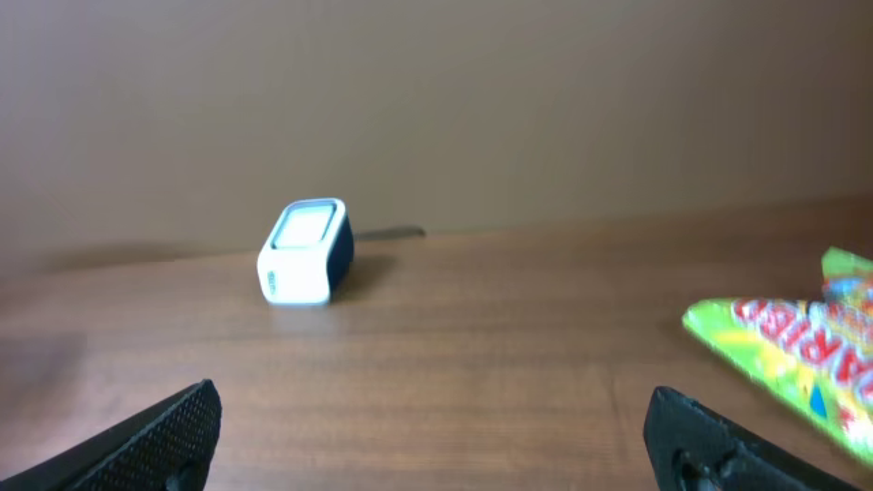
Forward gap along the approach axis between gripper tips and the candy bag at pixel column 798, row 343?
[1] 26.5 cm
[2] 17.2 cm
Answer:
2
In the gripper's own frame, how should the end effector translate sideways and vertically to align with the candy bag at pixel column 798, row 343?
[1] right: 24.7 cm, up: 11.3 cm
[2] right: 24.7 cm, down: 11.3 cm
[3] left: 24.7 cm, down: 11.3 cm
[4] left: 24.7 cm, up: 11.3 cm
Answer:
2
